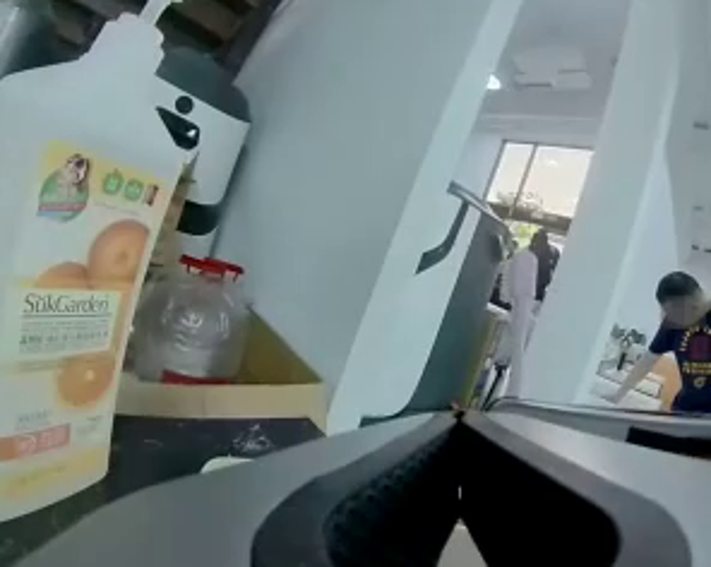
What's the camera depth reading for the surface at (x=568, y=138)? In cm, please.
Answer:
366.2 cm.
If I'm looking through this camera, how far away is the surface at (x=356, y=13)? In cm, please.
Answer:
105.5 cm.
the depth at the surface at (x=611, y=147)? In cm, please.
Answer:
108.6 cm.
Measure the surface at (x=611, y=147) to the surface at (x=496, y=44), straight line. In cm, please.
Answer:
79.5 cm.
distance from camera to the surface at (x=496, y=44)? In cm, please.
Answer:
65.7 cm.
